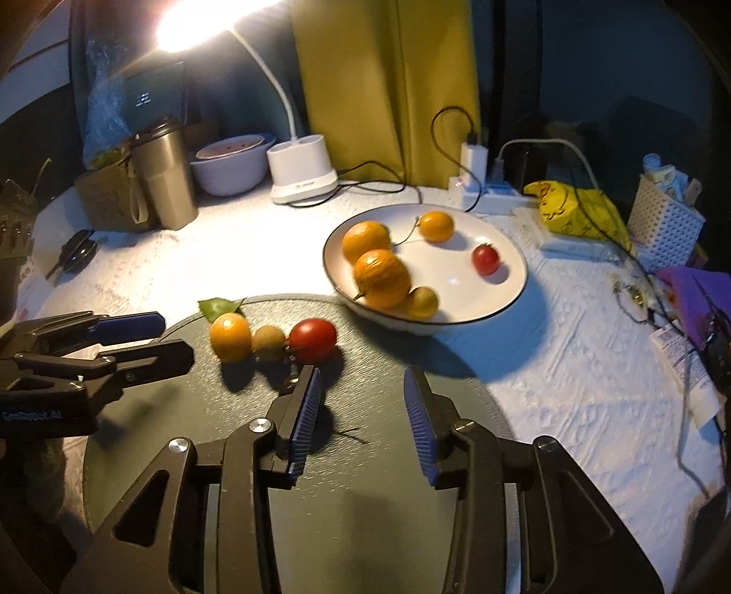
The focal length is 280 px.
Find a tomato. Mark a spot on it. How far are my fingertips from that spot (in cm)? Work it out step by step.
Where the fingertips would meet: at (364, 376), depth ≈ 12.9 cm
Tomato: at (313, 339), depth ≈ 17.1 cm
Forward = object depth - fingertip depth = 17.1 - 12.9 = 4.2 cm
Right of the fingertips ≈ -3.1 cm
Down from the fingertips ≈ -1.2 cm
Distance = sqrt(forward^2 + right^2 + down^2) = sqrt(4.2^2 + (-3.1)^2 + (-1.2)^2) = 5.4 cm
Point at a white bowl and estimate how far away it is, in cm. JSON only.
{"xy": [470, 298], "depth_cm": 22.0}
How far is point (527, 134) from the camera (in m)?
0.330
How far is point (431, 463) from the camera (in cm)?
6.9
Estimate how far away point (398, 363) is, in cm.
18.4
